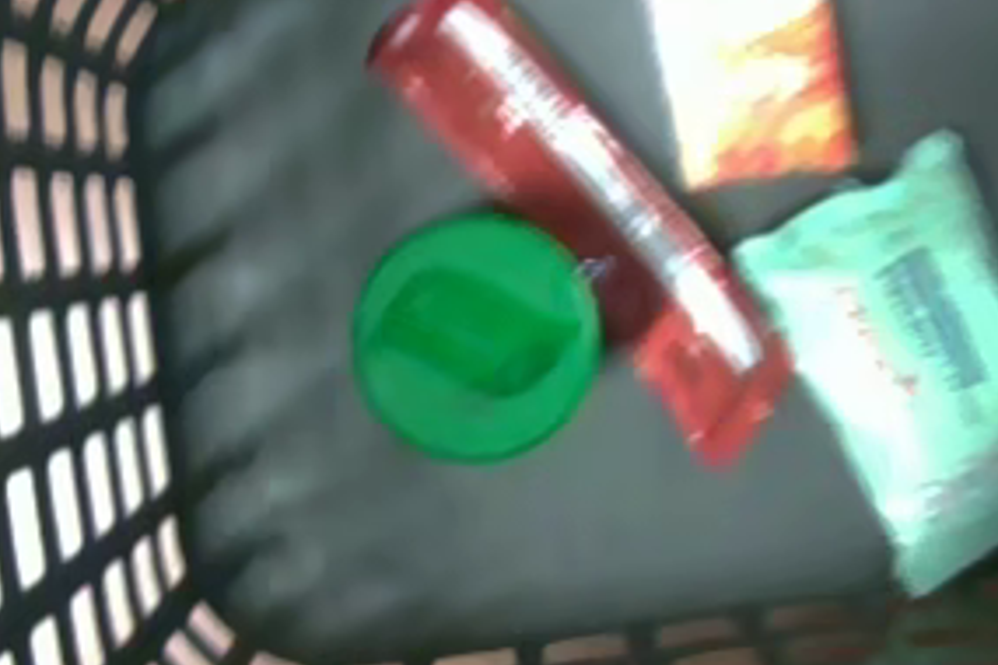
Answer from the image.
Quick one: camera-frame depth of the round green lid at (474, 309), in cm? 29.8 cm
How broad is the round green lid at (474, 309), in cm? 6.4 cm
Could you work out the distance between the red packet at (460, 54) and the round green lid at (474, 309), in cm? 10.2 cm
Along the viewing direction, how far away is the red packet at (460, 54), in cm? 36.2 cm
